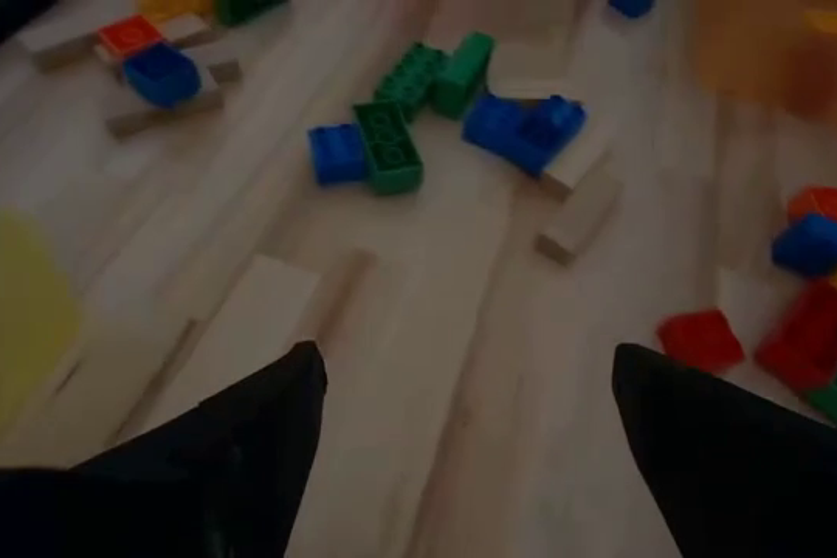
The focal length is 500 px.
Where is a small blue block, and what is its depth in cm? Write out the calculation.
Position in the image: (814, 247)
Endpoints: (804, 274), (824, 217)
Size in the image = √((824 − 804)² + (274 − 217)²) = 60 px
Physical size ≈ 3.8 cm
Distance from the camera = focal length × physical size ÷ size in the image = 500 × 3.8 ÷ 60 = 31.7 cm
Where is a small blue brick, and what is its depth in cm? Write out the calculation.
Position in the image: (158, 68)
Endpoints: (135, 90), (191, 60)
Size in the image = √((191 − 135)² + (90 − 60)²) = 64 px
Physical size ≈ 3.9 cm
Distance from the camera = focal length × physical size ÷ size in the image = 500 × 3.9 ÷ 64 = 30.5 cm
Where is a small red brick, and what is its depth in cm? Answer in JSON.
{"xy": [699, 341], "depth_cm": 27.6}
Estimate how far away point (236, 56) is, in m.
0.358
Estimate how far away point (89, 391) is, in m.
0.245
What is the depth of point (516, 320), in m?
0.292
